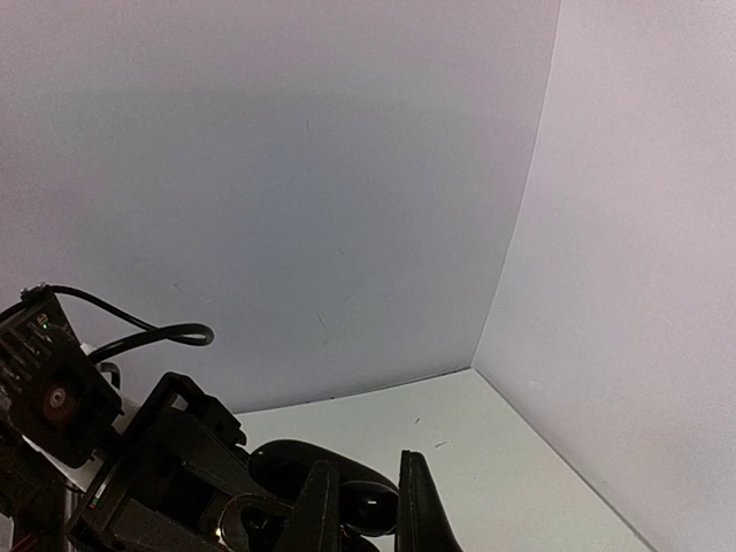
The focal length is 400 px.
### distance camera the spot at pixel (x=106, y=174)
A. 15.2 in B. 25.2 in C. 42.0 in
A. 15.2 in

### distance from camera to the spot at pixel (x=437, y=53)?
A. 31.0 in B. 50.2 in C. 11.8 in D. 19.1 in
D. 19.1 in

### Where along the depth axis is the spot at pixel (x=259, y=209), counting from the camera?
A. 83.9 in B. 19.2 in C. 9.2 in D. 40.2 in
B. 19.2 in

### How far does the spot at pixel (x=577, y=246) lie from the point of view of this shot?
A. 41.3 in B. 22.5 in C. 75.7 in D. 12.2 in
B. 22.5 in

### Is the spot at pixel (x=413, y=334) more distant from the camera than 68 in?
A. No B. Yes
A. No

### Guess how far the spot at pixel (x=349, y=92) is from the lens.
A. 18.3 in B. 53.6 in C. 26.2 in D. 37.5 in
A. 18.3 in

